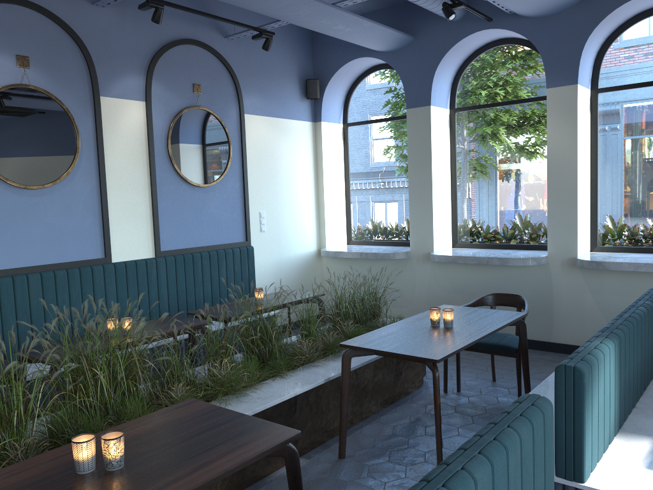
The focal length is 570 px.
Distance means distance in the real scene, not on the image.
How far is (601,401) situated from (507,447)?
111 cm

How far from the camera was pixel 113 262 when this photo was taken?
5305 mm

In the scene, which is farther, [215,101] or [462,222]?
[462,222]

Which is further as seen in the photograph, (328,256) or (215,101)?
(328,256)

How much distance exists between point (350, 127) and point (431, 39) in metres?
1.79

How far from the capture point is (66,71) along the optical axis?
194 inches

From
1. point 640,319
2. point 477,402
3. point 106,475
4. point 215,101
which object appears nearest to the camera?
point 106,475

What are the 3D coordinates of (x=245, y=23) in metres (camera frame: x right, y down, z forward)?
(-0.93, -2.56, 6.54)

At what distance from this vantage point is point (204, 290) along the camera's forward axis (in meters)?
6.06

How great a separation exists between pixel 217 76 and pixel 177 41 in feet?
1.94

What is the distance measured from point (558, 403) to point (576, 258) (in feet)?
11.4

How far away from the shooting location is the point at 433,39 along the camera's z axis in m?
6.37

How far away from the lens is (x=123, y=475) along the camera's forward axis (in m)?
1.95

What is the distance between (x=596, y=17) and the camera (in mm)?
5321

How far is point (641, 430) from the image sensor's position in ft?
9.36

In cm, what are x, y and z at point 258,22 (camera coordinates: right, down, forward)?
(-80, -264, 669)

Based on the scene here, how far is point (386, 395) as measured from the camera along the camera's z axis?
14.6ft

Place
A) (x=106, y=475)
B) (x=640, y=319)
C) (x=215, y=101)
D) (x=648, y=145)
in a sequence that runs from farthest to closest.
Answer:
(x=215, y=101)
(x=648, y=145)
(x=640, y=319)
(x=106, y=475)

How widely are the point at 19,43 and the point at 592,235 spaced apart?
5.69 meters

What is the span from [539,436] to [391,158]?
5834 millimetres

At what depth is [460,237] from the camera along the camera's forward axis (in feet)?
22.7

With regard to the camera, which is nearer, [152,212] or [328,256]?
[152,212]

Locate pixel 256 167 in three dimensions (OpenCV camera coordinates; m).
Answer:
(-0.84, -0.92, 6.72)
